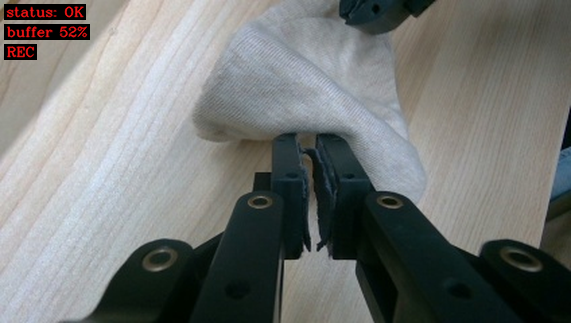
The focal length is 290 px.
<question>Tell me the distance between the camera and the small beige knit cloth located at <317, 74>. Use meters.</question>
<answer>0.09</answer>
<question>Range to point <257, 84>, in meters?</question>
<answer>0.09</answer>
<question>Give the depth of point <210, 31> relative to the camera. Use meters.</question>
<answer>0.15</answer>
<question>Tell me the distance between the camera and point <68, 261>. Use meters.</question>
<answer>0.12</answer>
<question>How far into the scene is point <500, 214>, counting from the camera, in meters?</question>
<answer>0.14</answer>
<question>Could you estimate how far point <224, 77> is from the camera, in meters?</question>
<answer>0.08</answer>
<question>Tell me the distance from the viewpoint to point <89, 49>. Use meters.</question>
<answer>0.14</answer>
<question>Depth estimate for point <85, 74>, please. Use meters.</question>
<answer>0.14</answer>
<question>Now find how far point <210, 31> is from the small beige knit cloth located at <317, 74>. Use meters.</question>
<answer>0.09</answer>
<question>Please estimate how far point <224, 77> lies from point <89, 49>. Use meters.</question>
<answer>0.10</answer>
